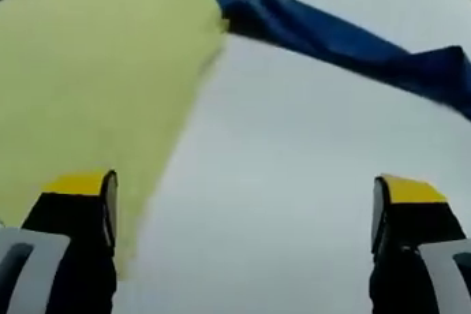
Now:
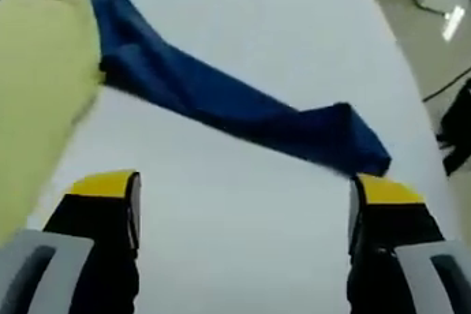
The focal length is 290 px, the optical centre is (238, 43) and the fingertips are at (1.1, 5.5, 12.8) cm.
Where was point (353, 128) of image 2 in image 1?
[464, 68]
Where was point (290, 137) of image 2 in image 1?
[411, 77]
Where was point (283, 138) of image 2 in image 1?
[406, 78]
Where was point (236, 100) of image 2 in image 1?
[361, 44]
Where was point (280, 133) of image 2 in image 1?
[403, 73]
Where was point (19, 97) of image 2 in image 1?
[131, 49]
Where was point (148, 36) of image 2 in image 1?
out of view
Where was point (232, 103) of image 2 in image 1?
[358, 46]
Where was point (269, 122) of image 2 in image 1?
[392, 63]
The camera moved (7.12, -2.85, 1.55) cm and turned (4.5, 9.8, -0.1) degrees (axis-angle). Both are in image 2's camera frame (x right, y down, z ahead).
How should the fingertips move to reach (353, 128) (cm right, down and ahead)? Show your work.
Same point in image 1: (464, 68)
Lens distortion: too large to triangulate
Estimated depth ≈ 21.2 cm
Right of the camera ≈ 9.1 cm
Down from the camera ≈ 6.8 cm
From the fingertips = (right, down, depth) - fingertips = (9.1, 6.8, 21.2) - (1.1, 5.5, 12.8) = (8.0, 1.3, 8.4) cm
If I closed now, would that point be between the fingertips? no
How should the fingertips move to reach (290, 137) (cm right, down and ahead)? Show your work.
Same point in image 1: (411, 77)
Lens distortion: too large to triangulate
Estimated depth ≈ 22.4 cm
Right of the camera ≈ 4.1 cm
Down from the camera ≈ 7.6 cm
From the fingertips = (right, down, depth) - fingertips = (4.1, 7.6, 22.4) - (1.1, 5.5, 12.8) = (3.0, 2.1, 9.6) cm
If I closed now, would that point be between the fingertips? no
